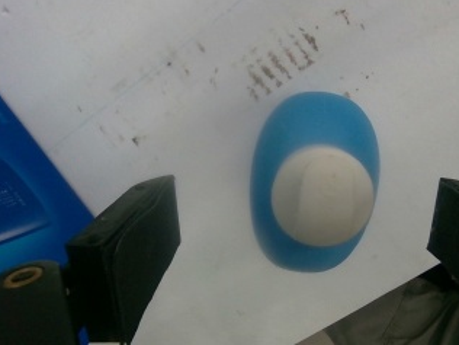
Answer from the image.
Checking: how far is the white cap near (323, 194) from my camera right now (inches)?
about 4in
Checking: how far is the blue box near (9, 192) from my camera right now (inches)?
about 9in
